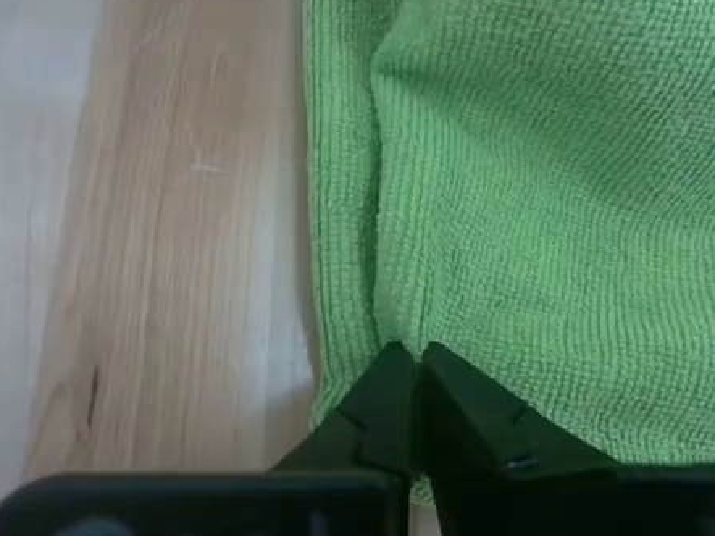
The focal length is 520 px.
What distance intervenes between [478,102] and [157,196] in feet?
0.262

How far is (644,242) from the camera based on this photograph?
0.137 meters

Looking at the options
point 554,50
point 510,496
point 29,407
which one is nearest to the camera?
point 510,496

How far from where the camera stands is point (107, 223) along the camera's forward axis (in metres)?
0.110

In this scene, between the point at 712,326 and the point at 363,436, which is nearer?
the point at 363,436

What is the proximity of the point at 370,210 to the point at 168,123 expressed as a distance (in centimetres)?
5.1

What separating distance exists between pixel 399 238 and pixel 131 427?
0.067 m

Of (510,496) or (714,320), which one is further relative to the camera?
(714,320)

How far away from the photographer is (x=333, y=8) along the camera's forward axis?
136 millimetres

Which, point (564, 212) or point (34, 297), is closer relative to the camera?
point (34, 297)

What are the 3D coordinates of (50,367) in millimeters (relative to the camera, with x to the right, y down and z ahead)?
(-59, 19, 100)

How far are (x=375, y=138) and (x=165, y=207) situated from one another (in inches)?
2.05

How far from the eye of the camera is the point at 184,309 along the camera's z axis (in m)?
0.110

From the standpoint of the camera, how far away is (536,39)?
0.117 meters

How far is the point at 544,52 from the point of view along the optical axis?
119 mm

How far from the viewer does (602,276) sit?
5.19 inches

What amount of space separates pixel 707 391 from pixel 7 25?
182 mm

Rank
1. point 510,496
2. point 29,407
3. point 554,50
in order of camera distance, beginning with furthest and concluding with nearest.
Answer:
point 554,50 > point 29,407 > point 510,496

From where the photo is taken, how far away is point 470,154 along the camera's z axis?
0.132 meters

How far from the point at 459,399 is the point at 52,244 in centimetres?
8.6

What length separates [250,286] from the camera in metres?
0.116

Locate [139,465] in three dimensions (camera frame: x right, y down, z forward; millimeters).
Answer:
(-42, 38, 100)

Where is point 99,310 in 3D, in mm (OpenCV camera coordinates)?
(-52, 9, 105)
